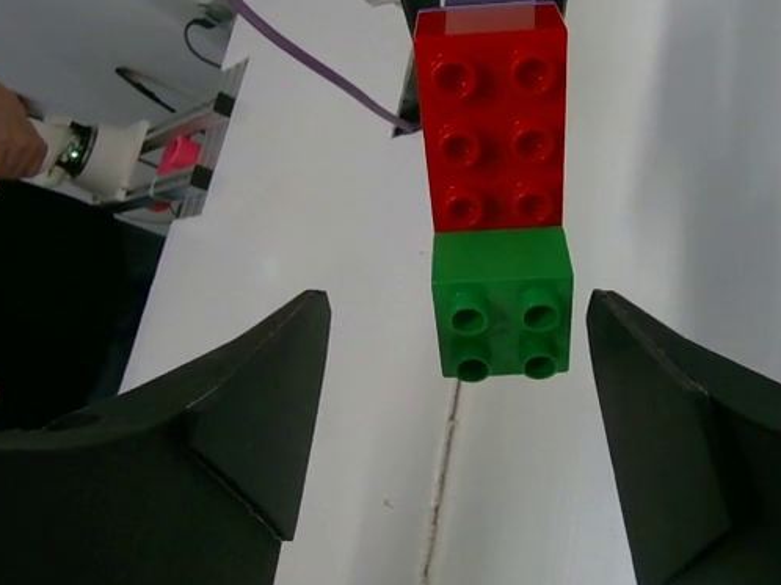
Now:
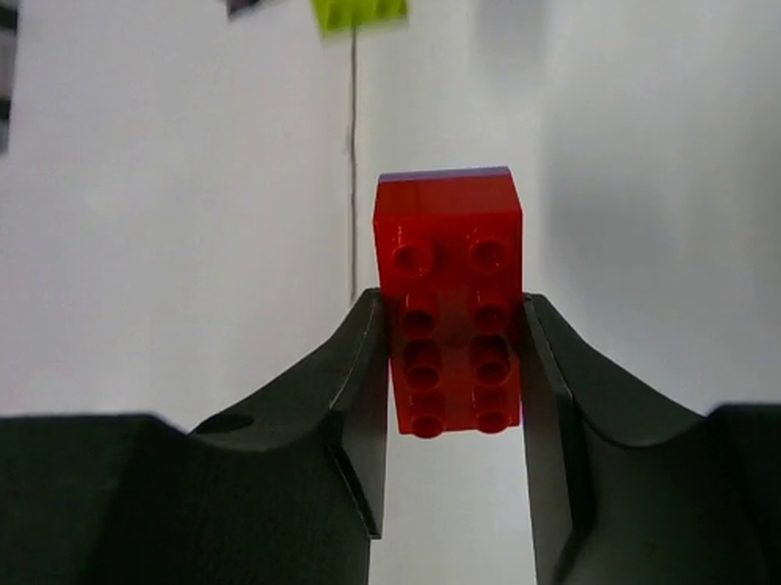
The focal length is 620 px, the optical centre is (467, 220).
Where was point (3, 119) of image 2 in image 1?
[204, 188]
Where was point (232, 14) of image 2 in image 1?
[395, 136]
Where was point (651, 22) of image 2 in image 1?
[774, 216]
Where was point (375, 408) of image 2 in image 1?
on the gripper
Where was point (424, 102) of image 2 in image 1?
hidden
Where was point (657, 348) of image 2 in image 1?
hidden
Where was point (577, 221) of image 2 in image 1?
hidden
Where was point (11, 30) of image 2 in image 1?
[226, 115]
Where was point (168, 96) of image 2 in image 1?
[332, 195]
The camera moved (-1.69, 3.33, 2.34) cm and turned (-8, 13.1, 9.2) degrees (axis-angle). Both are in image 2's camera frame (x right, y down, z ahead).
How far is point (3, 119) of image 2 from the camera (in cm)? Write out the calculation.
Match in image 1: (204, 188)
Lens distortion: small
With the camera's turn undone = (204, 188) rotated by (8, -13.1, -9.2) degrees = (1, 151)
Disparity in y = 151 - 119 = 32 px
Pixels from centre = 151 - 220 = -69 px
Depth = (focal length * move down - pixels from centre * move ahead) / disparity = (620 * 3.33 - (-69) * 2.34) / 32 = (2064.6 - (-161.46)) / 32 = 2226.06 / 32 = 69.6 cm
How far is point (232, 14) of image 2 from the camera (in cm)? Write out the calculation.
Match in image 1: (395, 136)
Lens distortion: small
With the camera's turn undone = (395, 136) rotated by (8, -13.1, -9.2) degrees = (219, 64)
Disparity in y = 64 - 14 = 50 px
Pixels from centre = 64 - 220 = -156 px
Depth = (focal length * move down - pixels from centre * move ahead) / disparity = (620 * 3.33 - (-156) * 2.34) / 50 = (2064.6 - (-365.04)) / 50 = 2429.64 / 50 = 48.6 cm
